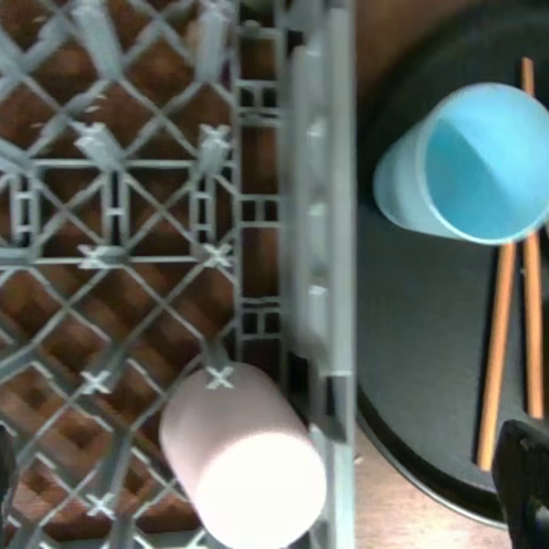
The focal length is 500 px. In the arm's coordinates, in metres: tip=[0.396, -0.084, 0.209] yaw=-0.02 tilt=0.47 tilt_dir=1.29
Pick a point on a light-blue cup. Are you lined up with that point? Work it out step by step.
Light-blue cup: pixel (468, 173)
Spot straight below the gripper: (211, 328)
Offset right in the image: about 0.145 m
Offset up in the image: about 0.094 m
Image right, in the arm's axes = (cos(yaw), sin(yaw)) = (cos(-0.02), sin(-0.02)) = (1.000, -0.020)
Image up, in the arm's axes = (-sin(yaw), cos(yaw)) = (0.020, 1.000)
Move = offset right * image right + offset up * image up = 0.145 * (1.000, -0.020) + 0.094 * (0.020, 1.000) = (0.147, 0.091) m
Target = tip + move = (0.396, -0.084) + (0.147, 0.091) = (0.543, 0.007) m
Length of the move = sqrt(0.147^2 + 0.091^2) = 0.173 m
Lined up (within 0.02 m)? 0.173 >= 0.02, so no
